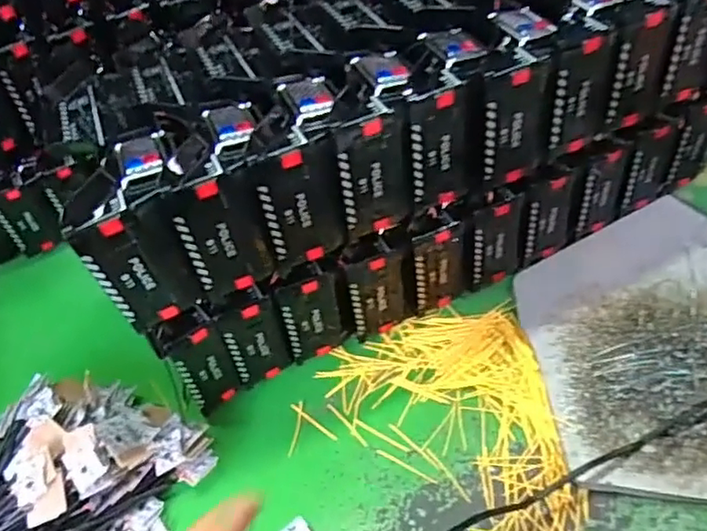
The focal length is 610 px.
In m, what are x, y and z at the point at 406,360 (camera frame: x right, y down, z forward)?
(0.048, 0.086, 0.562)

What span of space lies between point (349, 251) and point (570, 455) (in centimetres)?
23.1

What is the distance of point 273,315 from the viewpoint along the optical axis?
0.498 metres

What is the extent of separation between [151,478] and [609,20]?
0.495 m

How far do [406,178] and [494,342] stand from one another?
0.196 metres

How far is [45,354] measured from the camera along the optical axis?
2.112ft

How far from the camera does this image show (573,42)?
440 mm

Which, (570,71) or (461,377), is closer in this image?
(570,71)

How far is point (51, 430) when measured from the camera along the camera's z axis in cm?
48.5

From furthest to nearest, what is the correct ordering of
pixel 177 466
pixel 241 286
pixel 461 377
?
pixel 461 377 > pixel 177 466 > pixel 241 286

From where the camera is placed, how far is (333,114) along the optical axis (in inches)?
15.73

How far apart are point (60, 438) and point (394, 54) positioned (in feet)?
1.297

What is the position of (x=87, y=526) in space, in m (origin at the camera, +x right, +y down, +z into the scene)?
(-0.208, 0.204, 0.469)

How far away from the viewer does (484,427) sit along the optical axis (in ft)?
1.663

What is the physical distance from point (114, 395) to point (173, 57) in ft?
0.989

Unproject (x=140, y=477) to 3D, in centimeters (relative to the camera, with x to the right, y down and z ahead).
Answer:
(-17.3, 17.2, 48.8)

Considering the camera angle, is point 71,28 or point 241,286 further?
point 71,28

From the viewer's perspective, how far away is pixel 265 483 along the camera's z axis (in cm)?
49.5

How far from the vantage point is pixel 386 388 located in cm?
54.5

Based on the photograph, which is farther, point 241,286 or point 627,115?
point 627,115

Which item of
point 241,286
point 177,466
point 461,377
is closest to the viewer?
point 241,286

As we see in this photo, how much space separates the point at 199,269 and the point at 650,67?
0.384m

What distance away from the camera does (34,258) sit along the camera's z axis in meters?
0.708
